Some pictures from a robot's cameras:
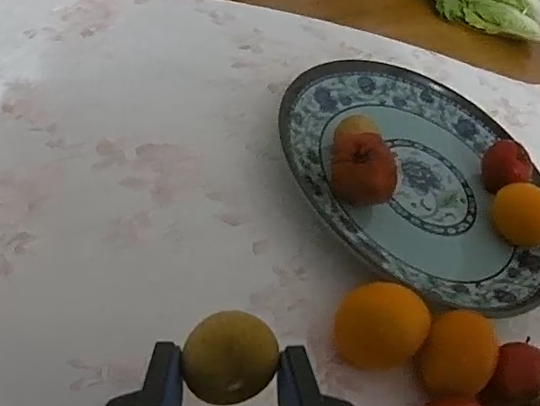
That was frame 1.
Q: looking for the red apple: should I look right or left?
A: right
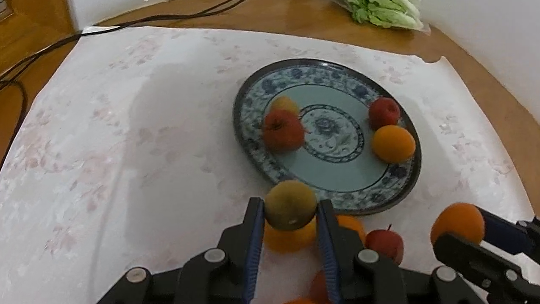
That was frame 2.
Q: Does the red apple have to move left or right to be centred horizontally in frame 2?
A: left
